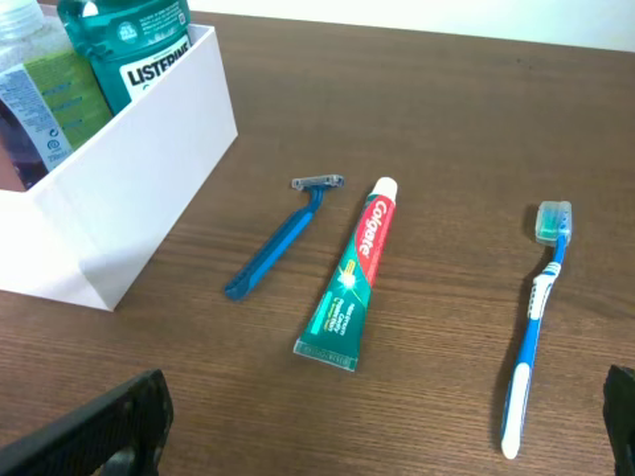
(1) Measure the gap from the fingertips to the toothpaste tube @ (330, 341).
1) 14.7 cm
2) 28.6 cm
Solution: 1)
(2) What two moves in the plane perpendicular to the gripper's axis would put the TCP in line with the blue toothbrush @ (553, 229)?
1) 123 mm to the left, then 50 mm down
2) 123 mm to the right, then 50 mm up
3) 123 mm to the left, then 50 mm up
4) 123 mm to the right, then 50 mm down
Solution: 4)
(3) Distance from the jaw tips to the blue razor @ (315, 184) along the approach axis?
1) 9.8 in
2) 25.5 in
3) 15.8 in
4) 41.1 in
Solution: 1)
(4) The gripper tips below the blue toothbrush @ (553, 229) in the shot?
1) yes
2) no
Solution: 1)
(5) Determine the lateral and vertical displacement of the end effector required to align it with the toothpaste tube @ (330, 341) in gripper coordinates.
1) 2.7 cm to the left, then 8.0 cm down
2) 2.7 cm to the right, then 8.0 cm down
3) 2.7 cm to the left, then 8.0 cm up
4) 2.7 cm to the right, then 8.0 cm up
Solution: 1)
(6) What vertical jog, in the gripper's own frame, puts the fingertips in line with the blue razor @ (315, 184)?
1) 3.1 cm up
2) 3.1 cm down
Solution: 2)
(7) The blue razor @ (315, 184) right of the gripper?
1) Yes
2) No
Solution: 2)
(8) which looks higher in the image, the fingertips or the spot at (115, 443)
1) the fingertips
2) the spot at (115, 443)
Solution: 1)
